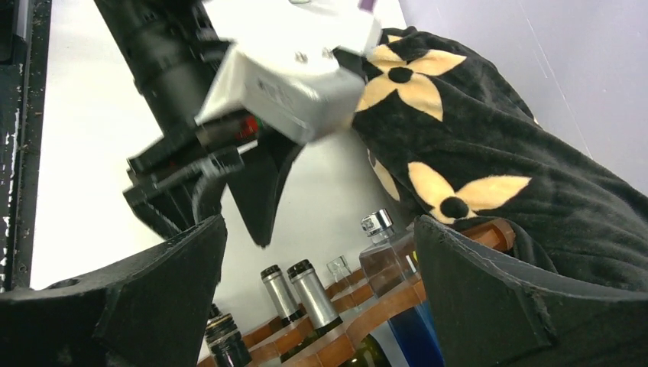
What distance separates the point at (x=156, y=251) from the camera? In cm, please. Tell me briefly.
In camera coordinates, the point at (x=156, y=251) has a depth of 9.9 centimeters.
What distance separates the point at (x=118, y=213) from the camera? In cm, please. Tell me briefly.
In camera coordinates, the point at (x=118, y=213) has a depth of 43.3 centimeters.
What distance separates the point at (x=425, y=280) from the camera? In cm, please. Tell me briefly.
In camera coordinates, the point at (x=425, y=280) has a depth of 13.2 centimeters.
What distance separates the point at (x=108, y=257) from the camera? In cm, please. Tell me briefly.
In camera coordinates, the point at (x=108, y=257) has a depth of 41.2 centimeters.
